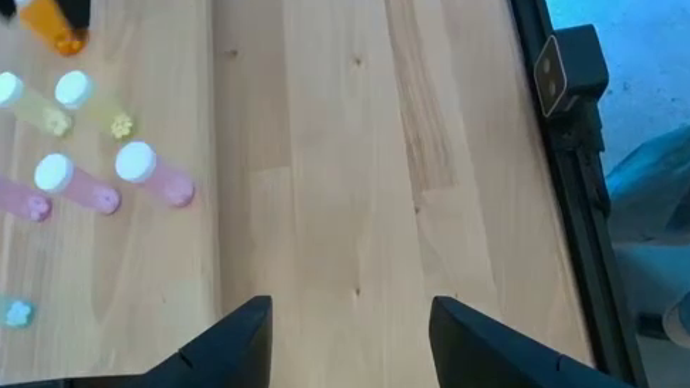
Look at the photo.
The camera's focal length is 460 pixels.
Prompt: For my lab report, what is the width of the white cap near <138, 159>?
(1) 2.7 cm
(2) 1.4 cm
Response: 1

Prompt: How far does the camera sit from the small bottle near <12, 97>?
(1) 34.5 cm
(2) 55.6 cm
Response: 1

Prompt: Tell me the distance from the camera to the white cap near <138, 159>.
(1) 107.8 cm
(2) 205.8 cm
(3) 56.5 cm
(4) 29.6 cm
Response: 4

